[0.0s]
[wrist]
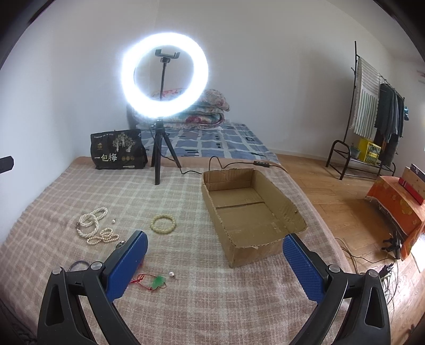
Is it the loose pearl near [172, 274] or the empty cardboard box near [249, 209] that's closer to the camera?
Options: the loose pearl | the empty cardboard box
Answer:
the loose pearl
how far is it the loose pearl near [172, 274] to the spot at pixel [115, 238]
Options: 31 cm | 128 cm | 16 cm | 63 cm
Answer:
16 cm
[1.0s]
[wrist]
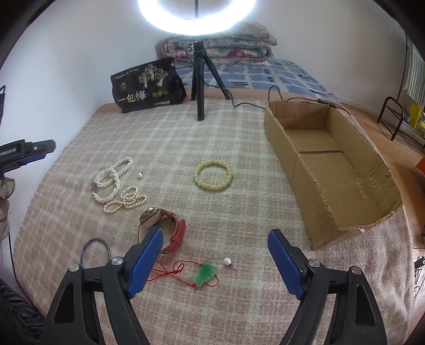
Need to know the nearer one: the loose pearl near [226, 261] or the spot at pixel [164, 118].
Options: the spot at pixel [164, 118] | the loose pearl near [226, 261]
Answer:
the loose pearl near [226, 261]
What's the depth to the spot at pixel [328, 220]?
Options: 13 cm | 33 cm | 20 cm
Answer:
13 cm
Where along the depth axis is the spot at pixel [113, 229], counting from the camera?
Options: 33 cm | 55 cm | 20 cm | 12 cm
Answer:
20 cm
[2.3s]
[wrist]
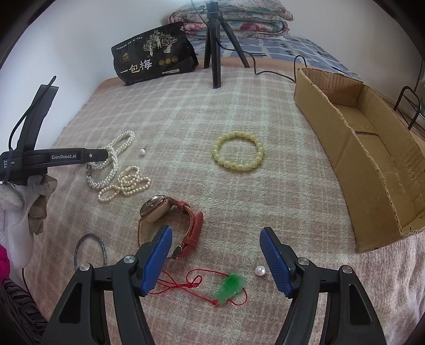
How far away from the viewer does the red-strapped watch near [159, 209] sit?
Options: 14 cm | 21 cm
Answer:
14 cm
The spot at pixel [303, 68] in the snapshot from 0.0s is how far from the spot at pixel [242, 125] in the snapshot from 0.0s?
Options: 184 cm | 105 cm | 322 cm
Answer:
105 cm
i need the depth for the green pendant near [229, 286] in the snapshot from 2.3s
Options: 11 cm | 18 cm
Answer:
11 cm
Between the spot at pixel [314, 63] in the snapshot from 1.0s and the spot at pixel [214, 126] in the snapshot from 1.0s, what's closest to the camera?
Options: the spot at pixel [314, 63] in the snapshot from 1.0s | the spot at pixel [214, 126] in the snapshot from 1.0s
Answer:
the spot at pixel [214, 126] in the snapshot from 1.0s
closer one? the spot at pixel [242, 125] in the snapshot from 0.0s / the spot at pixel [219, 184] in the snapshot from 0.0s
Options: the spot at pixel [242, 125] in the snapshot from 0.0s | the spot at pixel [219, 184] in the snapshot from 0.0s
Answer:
the spot at pixel [219, 184] in the snapshot from 0.0s
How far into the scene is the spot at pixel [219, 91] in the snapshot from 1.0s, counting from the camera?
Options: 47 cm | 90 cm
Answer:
47 cm
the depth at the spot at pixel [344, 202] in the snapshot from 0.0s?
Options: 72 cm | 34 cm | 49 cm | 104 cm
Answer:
104 cm
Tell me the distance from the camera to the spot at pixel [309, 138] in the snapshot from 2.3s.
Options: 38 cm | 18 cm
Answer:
18 cm
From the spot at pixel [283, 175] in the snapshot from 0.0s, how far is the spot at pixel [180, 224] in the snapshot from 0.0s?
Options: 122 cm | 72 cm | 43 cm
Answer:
43 cm
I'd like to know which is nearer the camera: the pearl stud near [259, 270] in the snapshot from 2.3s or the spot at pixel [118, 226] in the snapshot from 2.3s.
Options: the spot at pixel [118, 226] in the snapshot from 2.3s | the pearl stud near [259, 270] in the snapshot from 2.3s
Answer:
the pearl stud near [259, 270] in the snapshot from 2.3s
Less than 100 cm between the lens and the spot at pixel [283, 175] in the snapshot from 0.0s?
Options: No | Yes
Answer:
Yes
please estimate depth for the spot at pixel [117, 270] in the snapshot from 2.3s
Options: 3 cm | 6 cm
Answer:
6 cm
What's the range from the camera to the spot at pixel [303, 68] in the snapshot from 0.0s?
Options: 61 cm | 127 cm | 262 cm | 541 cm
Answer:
127 cm
